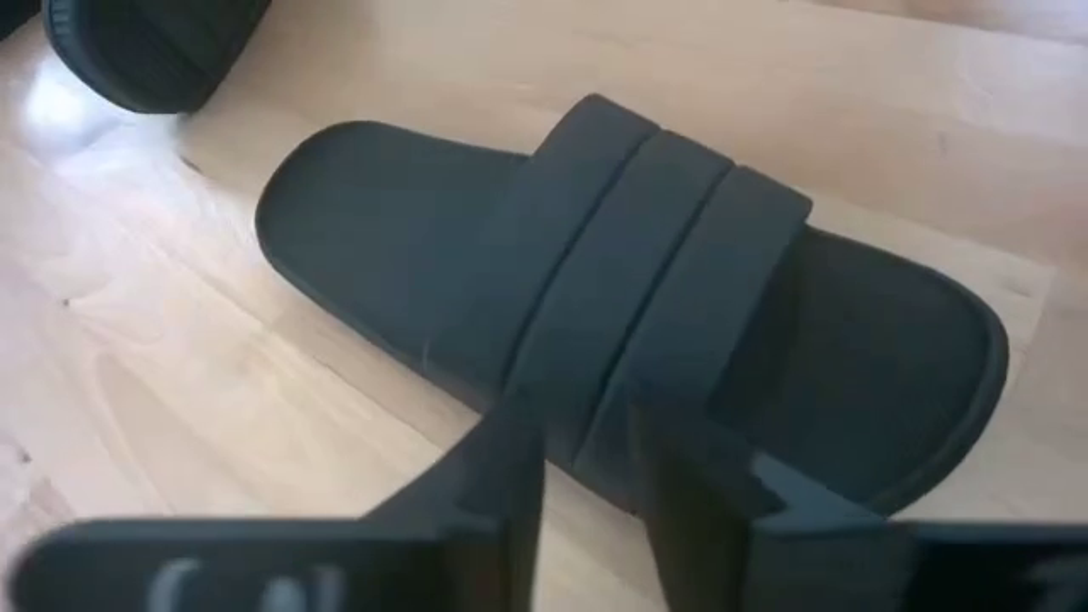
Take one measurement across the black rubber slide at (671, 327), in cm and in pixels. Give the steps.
True size ≈ 22.7 cm
Edges: (324, 130), (939, 480)
Size in the image = √((939 - 324)² + (480 - 130)²) = 708 px
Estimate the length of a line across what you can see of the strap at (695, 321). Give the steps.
True size ≈ 8.4 cm
Edges: (603, 489), (772, 182)
Size in the image = √((772 - 603)² + (489 - 182)²) = 350 px
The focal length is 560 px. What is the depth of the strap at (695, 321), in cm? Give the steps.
Distance = focal length · true size / size in the image = 560 · 8.4 / 350 = 13.4 cm
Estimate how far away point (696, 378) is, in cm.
12.5
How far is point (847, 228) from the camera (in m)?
0.181
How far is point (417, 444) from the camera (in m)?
0.186
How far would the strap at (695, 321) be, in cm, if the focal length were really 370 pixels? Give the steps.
Distance = focal length · true size / size in the image = 370 · 8.4 / 350 = 8.9 cm
